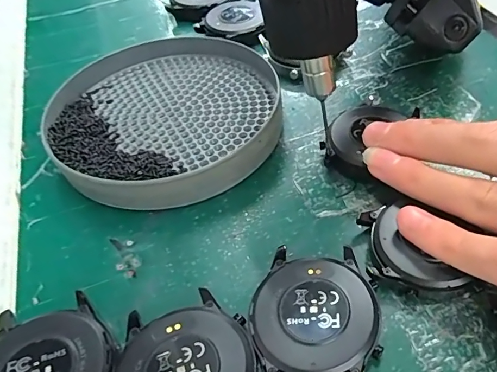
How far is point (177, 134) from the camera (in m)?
0.197
